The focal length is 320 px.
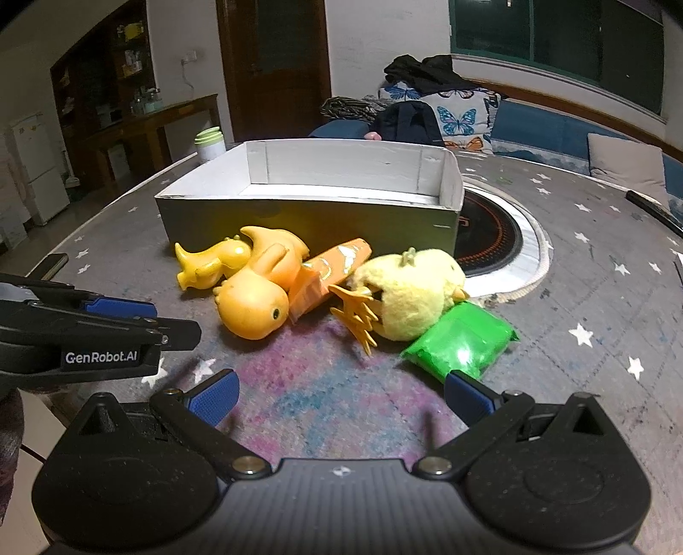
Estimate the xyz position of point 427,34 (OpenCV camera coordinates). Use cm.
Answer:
(53.5, -160.8, 141.0)

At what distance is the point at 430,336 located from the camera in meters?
0.19

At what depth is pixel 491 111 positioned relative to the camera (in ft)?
4.50

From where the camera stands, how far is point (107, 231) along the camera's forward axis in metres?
0.41

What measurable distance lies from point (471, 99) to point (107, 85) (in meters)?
3.89

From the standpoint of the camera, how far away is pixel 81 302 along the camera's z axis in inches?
5.83

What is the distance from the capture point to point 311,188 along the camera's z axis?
1.366ft

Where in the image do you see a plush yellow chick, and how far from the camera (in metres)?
(414, 290), 0.181 metres

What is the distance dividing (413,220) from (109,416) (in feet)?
0.69

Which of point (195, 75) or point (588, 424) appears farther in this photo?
point (195, 75)

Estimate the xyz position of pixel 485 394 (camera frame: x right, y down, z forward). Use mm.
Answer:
(52, 35, 102)

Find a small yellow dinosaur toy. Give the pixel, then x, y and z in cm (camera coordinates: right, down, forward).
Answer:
(214, 263), at (-10.4, -2.7, 24.7)

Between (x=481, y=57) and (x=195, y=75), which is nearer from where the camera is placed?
(x=481, y=57)

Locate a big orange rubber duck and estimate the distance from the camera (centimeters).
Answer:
(261, 295), 19.9 centimeters

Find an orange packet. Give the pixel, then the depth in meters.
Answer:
[329, 269], 0.208 meters

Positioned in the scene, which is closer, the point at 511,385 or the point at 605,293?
the point at 511,385

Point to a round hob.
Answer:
[491,239]

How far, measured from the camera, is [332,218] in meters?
0.24

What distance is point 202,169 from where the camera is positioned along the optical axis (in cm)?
33.2

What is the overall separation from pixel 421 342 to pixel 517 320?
0.10 metres

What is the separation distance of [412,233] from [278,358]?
131 millimetres

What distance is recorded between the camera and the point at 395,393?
18.4cm

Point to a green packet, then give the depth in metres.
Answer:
(461, 342), 0.180 metres
